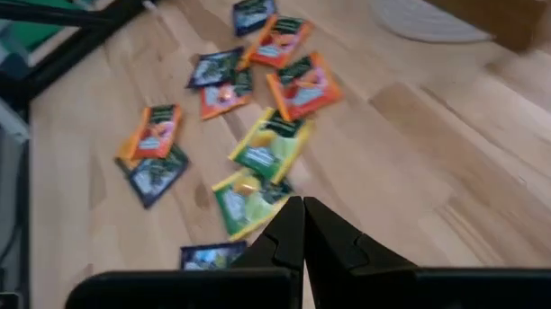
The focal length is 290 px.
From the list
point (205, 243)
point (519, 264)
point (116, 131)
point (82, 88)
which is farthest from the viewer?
point (82, 88)

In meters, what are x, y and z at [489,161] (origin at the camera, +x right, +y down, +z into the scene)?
(0.167, 0.005, 0.223)

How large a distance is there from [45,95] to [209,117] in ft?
1.39

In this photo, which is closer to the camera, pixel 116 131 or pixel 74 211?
pixel 74 211

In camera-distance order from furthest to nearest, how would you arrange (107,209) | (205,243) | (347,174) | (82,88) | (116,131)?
(82,88), (116,131), (107,209), (205,243), (347,174)

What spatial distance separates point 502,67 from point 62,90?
0.67 m

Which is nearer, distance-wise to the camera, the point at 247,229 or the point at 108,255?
the point at 247,229

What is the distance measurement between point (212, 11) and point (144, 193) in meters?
0.31

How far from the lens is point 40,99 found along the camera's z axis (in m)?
0.57

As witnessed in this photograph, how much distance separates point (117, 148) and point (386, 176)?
35.4cm

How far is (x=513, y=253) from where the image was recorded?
0.19m

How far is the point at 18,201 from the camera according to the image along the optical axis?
0.44 metres

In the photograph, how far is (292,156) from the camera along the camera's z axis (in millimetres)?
291

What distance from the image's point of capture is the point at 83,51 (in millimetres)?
565

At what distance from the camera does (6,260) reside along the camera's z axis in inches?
15.06

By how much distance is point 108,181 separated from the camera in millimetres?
384

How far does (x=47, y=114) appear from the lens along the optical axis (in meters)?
0.53

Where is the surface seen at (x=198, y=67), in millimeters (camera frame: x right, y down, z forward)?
(-107, -121, 409)

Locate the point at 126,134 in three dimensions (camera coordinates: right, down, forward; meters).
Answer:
(-0.210, -0.029, 0.413)

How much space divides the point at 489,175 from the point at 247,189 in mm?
207

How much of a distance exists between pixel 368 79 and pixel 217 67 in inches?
7.93

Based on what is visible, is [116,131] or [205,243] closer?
[205,243]

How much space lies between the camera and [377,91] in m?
0.29
